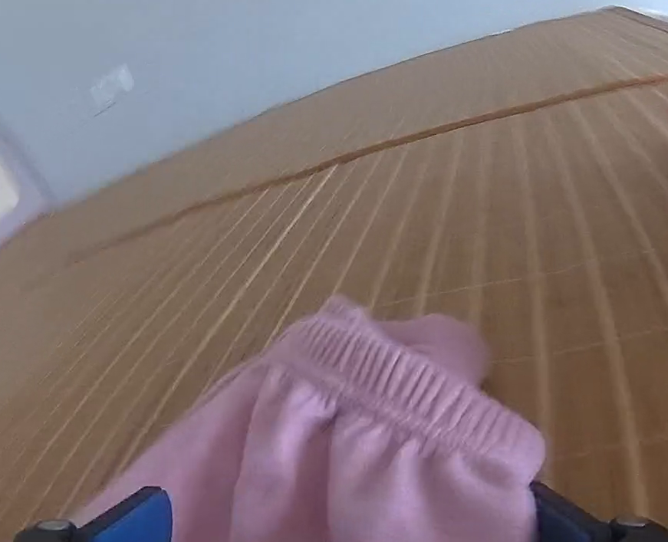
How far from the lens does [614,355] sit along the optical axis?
187mm

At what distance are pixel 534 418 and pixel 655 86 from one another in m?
0.443

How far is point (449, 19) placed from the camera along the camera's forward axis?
1.319 meters

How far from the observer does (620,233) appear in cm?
25.9

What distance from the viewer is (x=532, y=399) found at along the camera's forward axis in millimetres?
186

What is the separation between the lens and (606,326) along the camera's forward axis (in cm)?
20.3

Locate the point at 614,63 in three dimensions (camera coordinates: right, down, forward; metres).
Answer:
(0.333, -0.263, 0.599)

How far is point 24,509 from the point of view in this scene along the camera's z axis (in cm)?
25.1

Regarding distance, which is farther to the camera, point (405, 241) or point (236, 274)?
point (236, 274)

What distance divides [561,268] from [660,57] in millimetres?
489

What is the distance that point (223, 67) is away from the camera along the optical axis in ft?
4.976

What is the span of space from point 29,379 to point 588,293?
417mm

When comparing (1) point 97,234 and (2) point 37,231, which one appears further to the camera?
(2) point 37,231

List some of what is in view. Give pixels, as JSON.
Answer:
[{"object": "elastic waistband", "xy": [389, 369]}]

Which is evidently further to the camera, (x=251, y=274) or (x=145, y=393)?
(x=251, y=274)

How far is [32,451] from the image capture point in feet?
1.001

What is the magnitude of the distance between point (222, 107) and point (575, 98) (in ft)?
4.024

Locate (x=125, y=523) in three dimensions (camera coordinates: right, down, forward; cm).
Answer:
(-4.1, 4.8, 9.8)
